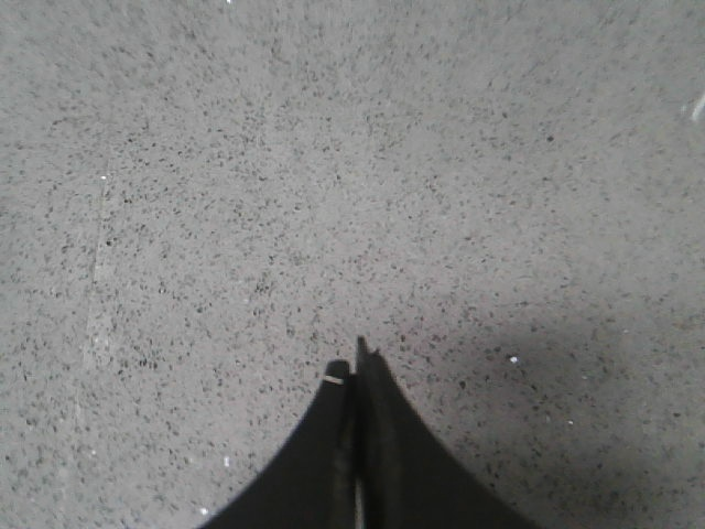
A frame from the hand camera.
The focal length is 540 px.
how far away is point column 673, row 511 from the camera in this shot
I need it in centimetres. Return JSON. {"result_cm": 22}
Could you estimate how far point column 215, row 261 is from the camera? I need it in centimetres. Return JSON. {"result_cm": 27}
How far into the scene is point column 133, row 200, counting from the camera? I need it in centimetres. Return JSON. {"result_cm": 28}
What is the distance between point column 138, row 323 and point column 133, row 200, measured point to point? I need it in centimetres. Return JSON. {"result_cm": 7}
Give me the depth of point column 348, row 310. I need it in centimetres. Return JSON. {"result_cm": 26}
closer to camera: point column 574, row 71 or point column 138, row 323? Return JSON. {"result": "point column 138, row 323"}
Let me know the depth of point column 633, row 195. I need it in centimetres. Return JSON. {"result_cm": 28}
